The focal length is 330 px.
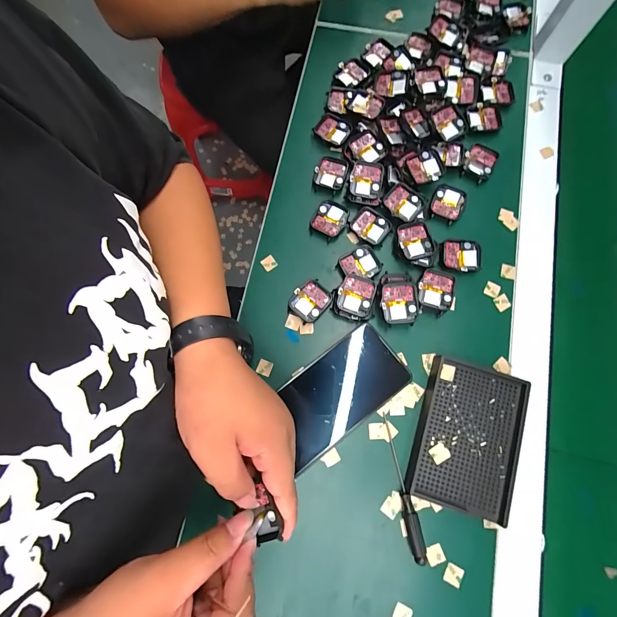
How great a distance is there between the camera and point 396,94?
1.353 ft

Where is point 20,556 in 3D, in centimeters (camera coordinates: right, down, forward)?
(-16.7, 14.4, 19.4)

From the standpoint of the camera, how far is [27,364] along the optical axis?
0.523 feet

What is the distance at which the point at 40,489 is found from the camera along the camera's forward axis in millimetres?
187

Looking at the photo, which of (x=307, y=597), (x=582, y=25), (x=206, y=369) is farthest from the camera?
(x=582, y=25)

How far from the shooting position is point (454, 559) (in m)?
0.31

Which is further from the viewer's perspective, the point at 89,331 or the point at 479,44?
the point at 479,44

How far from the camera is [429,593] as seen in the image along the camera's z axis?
0.31 m

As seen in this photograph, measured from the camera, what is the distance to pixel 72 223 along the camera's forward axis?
17.5 cm

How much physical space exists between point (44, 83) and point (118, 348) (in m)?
0.15

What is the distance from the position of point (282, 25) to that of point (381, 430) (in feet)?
2.18

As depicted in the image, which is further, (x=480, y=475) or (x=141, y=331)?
(x=480, y=475)

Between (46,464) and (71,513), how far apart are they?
0.214 ft

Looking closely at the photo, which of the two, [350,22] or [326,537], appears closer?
[326,537]

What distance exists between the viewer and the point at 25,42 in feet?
0.58

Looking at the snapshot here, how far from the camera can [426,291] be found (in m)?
0.35

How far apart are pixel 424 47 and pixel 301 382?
0.47m

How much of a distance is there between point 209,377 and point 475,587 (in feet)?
1.03

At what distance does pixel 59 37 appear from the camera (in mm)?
200

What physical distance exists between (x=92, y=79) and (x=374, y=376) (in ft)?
1.12

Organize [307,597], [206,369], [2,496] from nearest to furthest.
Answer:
[2,496] < [206,369] < [307,597]

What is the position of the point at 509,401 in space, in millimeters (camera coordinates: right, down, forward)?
(203, 93, 331)

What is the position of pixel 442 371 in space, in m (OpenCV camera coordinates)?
(0.138, 0.065, 0.338)
